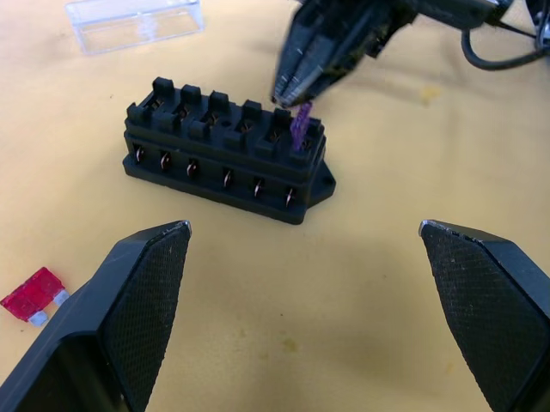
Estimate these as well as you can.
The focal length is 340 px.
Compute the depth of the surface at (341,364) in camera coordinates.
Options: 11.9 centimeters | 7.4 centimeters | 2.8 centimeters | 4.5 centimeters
11.9 centimeters
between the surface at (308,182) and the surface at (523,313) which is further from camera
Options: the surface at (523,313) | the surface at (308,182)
the surface at (308,182)
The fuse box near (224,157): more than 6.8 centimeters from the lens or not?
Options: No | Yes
Yes
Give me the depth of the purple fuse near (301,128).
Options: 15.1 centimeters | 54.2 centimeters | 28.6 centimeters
15.1 centimeters
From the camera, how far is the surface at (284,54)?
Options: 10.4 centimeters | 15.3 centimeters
15.3 centimeters
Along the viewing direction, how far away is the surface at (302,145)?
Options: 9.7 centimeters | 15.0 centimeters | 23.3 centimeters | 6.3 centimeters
15.0 centimeters
